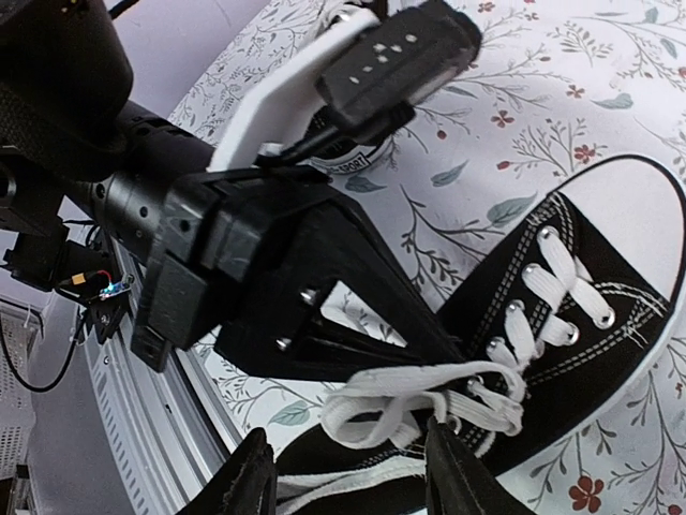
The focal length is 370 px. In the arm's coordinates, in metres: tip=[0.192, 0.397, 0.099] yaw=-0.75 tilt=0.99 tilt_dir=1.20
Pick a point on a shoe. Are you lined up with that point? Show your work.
Shoe: pixel (572, 305)
Going straight down, the gripper lands at: (405, 434)
Error right in the image ≈ 0.071 m
Error up in the image ≈ 0.041 m
Image right, in the arm's axes = (cos(yaw), sin(yaw)) = (cos(-0.75), sin(-0.75)) = (0.732, -0.682)
Image up, in the arm's axes = (-sin(yaw), cos(yaw)) = (0.682, 0.732)
Move = error right * image right + error up * image up = 0.071 * (0.732, -0.682) + 0.041 * (0.682, 0.732) = (0.080, -0.018) m
Target = tip + move = (0.192, 0.397) + (0.080, -0.018) = (0.272, 0.379) m
Length of the move = sqrt(0.080^2 + (-0.018)^2) = 0.082 m
Lined up (within 0.02 m)? 0.082 >= 0.02, so no
